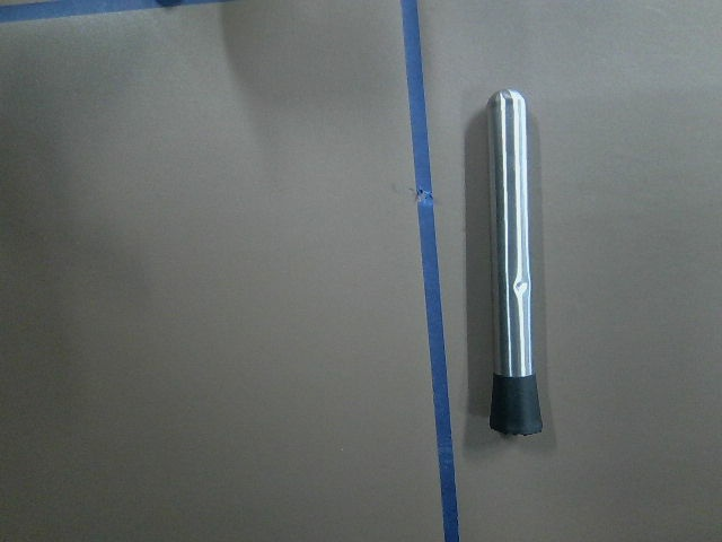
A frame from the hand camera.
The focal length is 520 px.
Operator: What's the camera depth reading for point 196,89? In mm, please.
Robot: 324 millimetres
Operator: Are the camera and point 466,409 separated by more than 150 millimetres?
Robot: Yes
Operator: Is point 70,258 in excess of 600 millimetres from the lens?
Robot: No
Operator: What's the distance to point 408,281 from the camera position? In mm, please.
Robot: 335 millimetres
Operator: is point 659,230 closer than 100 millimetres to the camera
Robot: No
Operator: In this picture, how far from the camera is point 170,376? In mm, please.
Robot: 335 millimetres
